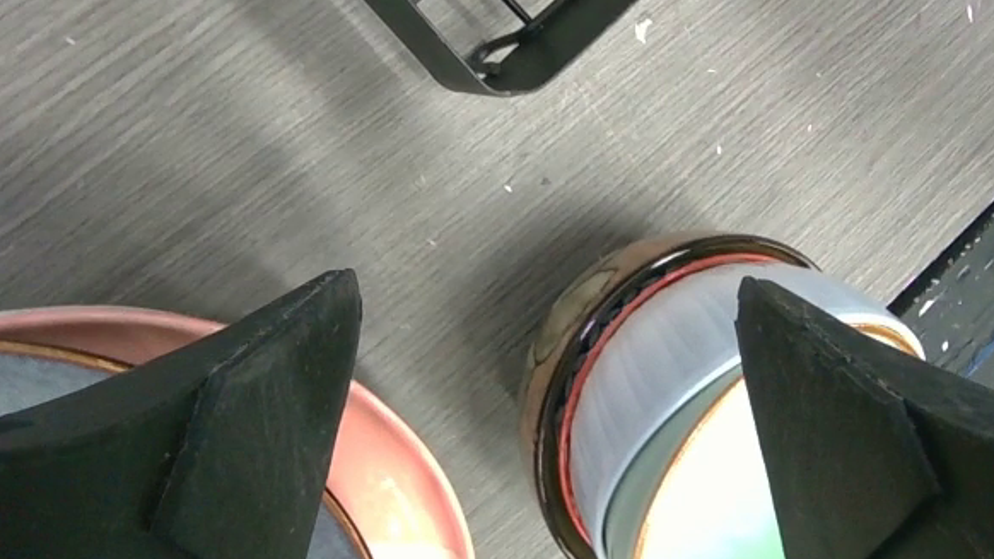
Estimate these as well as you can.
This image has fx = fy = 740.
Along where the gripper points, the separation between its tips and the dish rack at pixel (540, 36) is 11.0 cm.
